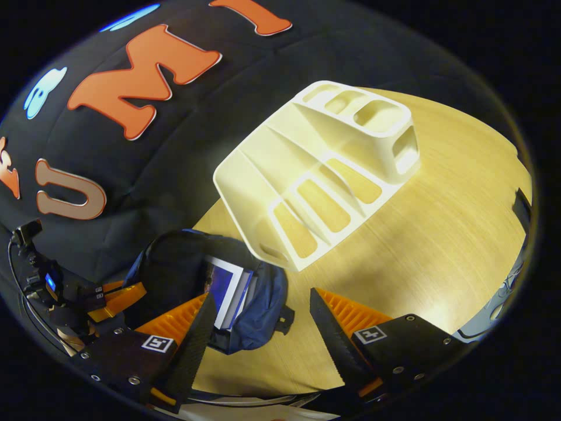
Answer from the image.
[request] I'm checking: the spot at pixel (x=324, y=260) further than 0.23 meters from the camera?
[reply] yes
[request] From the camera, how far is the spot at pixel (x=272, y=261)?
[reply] 0.287 meters
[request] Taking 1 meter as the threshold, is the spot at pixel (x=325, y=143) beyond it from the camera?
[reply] no
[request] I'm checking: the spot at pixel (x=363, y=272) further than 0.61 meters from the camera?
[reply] no
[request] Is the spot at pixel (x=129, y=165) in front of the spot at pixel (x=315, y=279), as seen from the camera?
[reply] no
